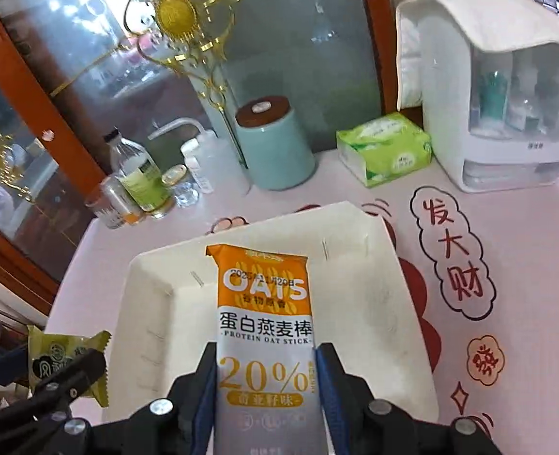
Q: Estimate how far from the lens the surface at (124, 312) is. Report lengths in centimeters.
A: 31.0
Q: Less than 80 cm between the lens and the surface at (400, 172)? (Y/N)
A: Y
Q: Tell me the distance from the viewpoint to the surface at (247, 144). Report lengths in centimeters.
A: 44.9
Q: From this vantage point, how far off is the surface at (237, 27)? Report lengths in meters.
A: 0.405
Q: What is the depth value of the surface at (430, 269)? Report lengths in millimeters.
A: 329
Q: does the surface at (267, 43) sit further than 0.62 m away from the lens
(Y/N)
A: N
